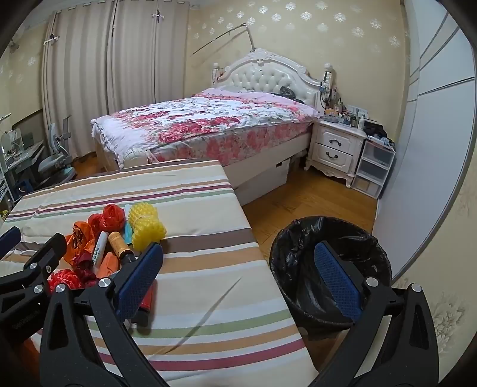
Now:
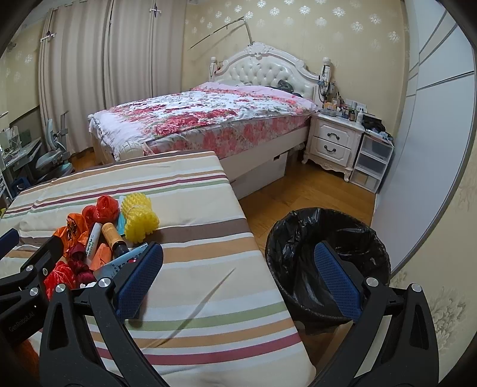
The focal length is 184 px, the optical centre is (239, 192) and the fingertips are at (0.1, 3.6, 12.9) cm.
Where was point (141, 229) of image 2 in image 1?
[149, 238]
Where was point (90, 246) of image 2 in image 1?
[97, 255]
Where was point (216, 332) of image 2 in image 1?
[223, 338]
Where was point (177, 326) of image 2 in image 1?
[185, 333]
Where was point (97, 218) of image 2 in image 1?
[104, 226]
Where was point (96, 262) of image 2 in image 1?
[103, 270]
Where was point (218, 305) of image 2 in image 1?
[224, 313]
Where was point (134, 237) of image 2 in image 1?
[142, 246]
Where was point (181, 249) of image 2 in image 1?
[188, 258]
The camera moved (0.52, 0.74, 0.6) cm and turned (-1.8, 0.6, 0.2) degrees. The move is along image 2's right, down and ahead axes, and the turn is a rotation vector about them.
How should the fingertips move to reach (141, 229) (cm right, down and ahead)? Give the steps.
In image 1: (149, 238)
Lens distortion: too large to triangulate
Depth by eye ≈ 21.2 cm
Right of the camera ≈ -12.7 cm
Down from the camera ≈ 4.8 cm
From the fingertips = (right, down, depth) - fingertips = (-12.7, 4.8, 21.2) - (0.1, 3.6, 12.9) = (-12.8, 1.2, 8.3) cm
Between the fingers? no
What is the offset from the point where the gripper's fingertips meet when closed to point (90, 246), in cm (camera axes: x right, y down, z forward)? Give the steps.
In image 1: (97, 255)
Lens distortion: too large to triangulate
Depth by eye ≈ 18.6 cm
Right of the camera ≈ -20.8 cm
Down from the camera ≈ 7.7 cm
From the fingertips = (right, down, depth) - fingertips = (-20.8, 7.7, 18.6) - (0.1, 3.6, 12.9) = (-20.9, 4.1, 5.7) cm
Between the fingers? no
